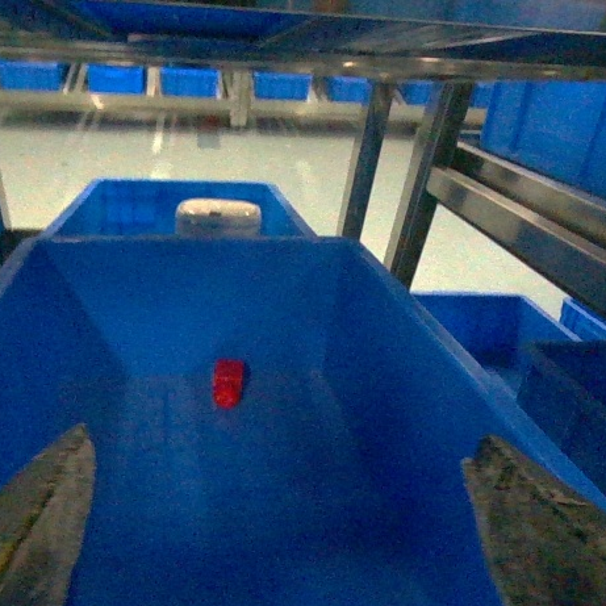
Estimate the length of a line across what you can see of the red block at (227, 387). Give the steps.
Actual span ≈ 5.7 cm
Opposite edges: (226, 408), (230, 359)
Apparent span = √((230 - 226)² + (408 - 359)²) = 49 px
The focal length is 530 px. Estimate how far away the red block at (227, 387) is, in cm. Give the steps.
Depth = focal length × actual span / apparent span = 530 × 5.7 / 49 = 61.7 cm
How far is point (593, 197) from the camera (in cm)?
63.9
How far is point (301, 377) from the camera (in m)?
0.639
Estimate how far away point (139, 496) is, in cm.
46.7
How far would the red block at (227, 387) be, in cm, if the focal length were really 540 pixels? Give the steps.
Depth = focal length × actual span / apparent span = 540 × 5.7 / 49 = 62.8 cm
